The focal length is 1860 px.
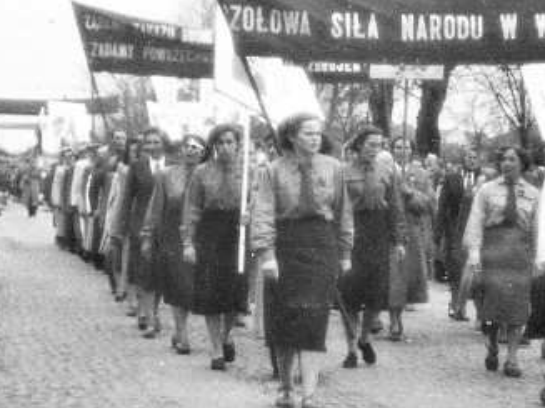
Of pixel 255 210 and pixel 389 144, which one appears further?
pixel 389 144

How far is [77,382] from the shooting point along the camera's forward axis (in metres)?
12.6

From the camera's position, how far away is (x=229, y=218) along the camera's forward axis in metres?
14.0

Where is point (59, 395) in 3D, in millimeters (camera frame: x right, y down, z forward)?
(-1348, 1214, 11832)

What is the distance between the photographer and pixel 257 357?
14682mm

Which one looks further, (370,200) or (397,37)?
(370,200)

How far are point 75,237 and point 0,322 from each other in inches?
581

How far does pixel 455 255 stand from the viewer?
20007 millimetres

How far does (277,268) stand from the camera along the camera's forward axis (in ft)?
35.5

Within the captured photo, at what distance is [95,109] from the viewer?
37257 millimetres

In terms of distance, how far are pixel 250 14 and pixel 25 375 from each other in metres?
3.32

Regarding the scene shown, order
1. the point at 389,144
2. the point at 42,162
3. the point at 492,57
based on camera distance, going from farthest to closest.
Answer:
the point at 42,162
the point at 389,144
the point at 492,57

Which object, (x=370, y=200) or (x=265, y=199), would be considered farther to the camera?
(x=370, y=200)

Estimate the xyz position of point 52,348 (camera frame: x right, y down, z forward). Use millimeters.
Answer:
(-1788, 1181, 15235)

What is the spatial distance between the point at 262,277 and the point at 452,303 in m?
8.58

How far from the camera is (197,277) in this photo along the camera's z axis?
45.7 feet

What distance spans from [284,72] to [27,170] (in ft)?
183

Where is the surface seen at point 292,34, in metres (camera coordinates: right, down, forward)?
(0.12, -1.02, 11.20)

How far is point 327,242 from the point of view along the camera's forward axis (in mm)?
10985

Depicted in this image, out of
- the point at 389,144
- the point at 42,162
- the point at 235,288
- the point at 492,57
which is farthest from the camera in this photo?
the point at 42,162

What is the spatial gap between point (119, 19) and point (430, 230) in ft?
19.2

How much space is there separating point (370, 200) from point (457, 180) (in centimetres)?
635

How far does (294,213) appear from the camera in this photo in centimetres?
1092
